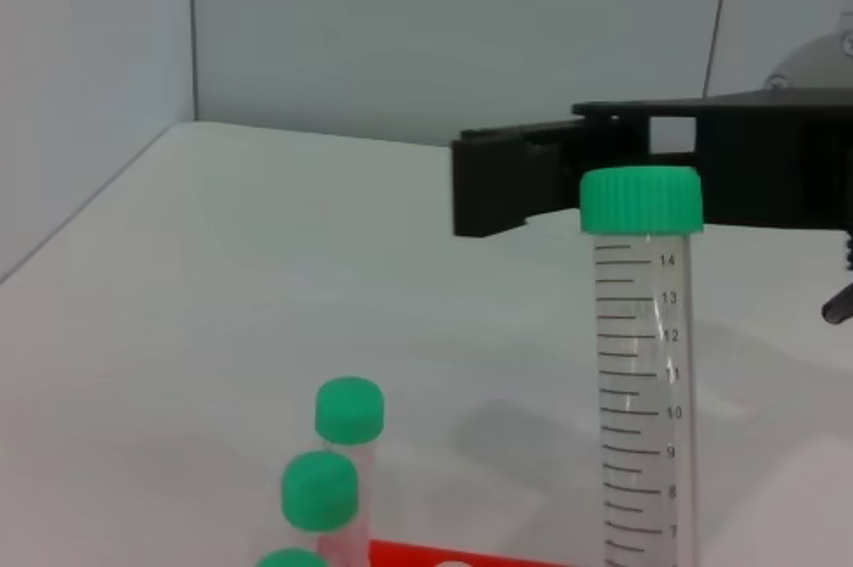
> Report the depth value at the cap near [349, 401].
31.7 cm
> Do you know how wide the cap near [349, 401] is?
2.0 cm
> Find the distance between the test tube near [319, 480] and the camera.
28.5 cm
